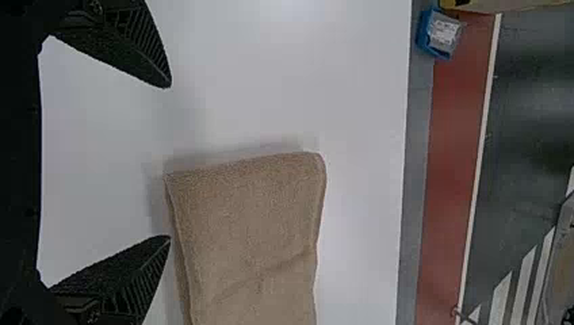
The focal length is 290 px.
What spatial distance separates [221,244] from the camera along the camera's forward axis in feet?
0.968

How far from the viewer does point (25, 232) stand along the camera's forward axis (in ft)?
0.303

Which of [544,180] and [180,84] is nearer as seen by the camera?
[180,84]

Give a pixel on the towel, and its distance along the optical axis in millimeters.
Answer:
(249, 229), 313 millimeters

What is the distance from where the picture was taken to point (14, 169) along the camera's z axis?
9.0 cm

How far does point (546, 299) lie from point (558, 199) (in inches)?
84.16

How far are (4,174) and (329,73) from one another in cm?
32.7

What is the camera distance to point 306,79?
0.343m

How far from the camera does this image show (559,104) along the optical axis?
379.9 cm

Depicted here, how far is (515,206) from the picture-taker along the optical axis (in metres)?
3.537

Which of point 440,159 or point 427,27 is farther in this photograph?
point 440,159

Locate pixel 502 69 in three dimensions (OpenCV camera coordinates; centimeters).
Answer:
(191.6, -81.4, 257.7)

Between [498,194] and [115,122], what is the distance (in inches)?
149.04

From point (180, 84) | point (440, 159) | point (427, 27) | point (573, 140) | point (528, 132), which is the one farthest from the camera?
point (573, 140)

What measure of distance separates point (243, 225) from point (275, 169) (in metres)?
0.067

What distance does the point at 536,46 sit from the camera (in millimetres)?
2935

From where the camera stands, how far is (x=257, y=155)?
12.82 inches

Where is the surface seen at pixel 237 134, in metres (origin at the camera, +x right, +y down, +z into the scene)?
(-0.052, -0.028, 0.307)
